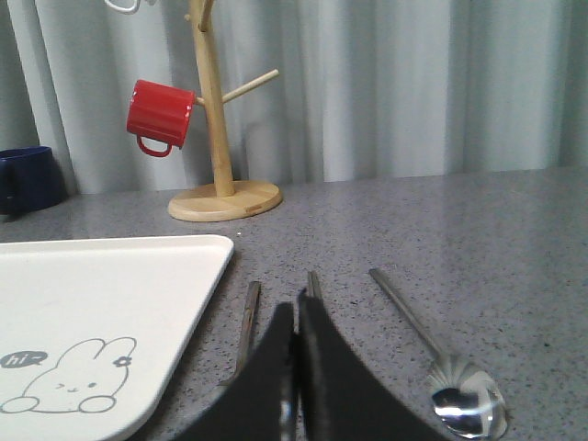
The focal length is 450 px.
Operator: Seen through the front of a slide of this image, which side holds the tray located at x=101, y=314, right or left?
Robot: left
Operator: Would you need to add to the spoon located at x=469, y=401's x-coordinate to reach the centre's x?
Robot: no
